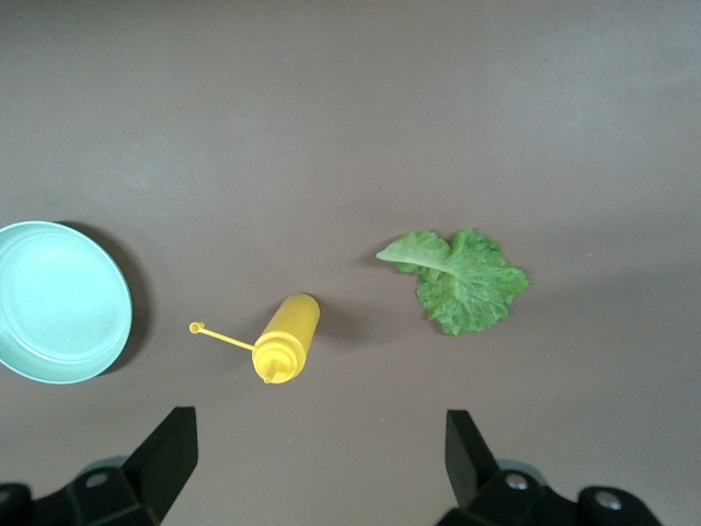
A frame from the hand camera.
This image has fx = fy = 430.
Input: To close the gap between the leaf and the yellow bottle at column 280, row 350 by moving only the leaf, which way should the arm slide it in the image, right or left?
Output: Left.
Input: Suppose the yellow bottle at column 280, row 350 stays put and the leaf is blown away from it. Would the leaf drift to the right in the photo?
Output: Yes.
